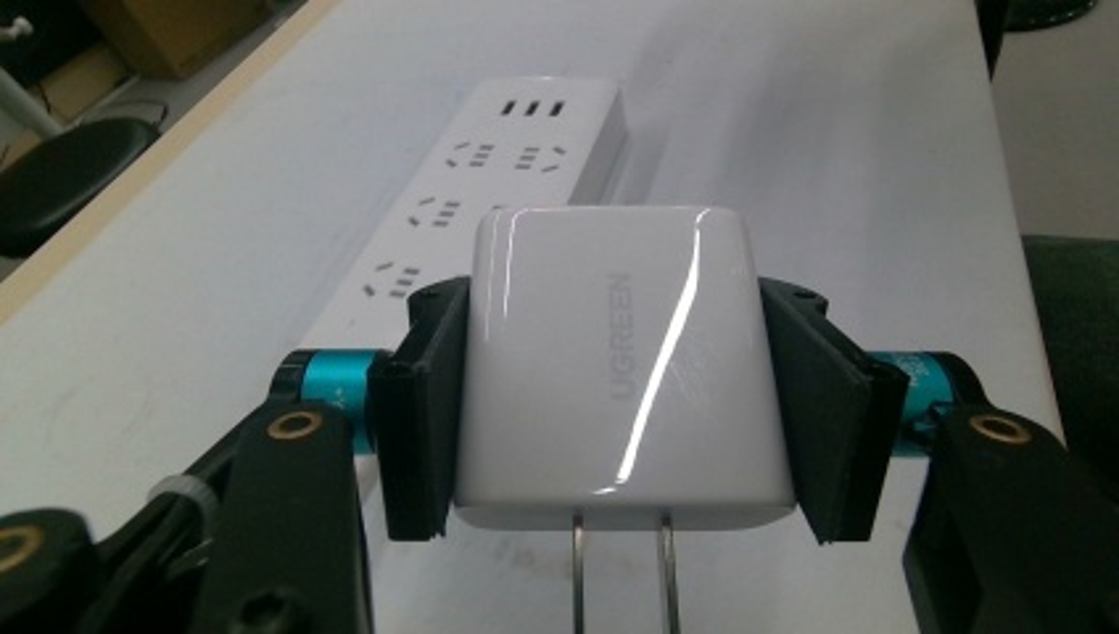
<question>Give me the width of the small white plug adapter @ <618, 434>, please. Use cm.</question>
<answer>4.9 cm.</answer>
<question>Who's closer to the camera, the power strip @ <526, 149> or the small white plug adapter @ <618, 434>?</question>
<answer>The small white plug adapter.</answer>
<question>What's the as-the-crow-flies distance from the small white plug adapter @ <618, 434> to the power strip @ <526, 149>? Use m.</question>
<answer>0.220 m.</answer>
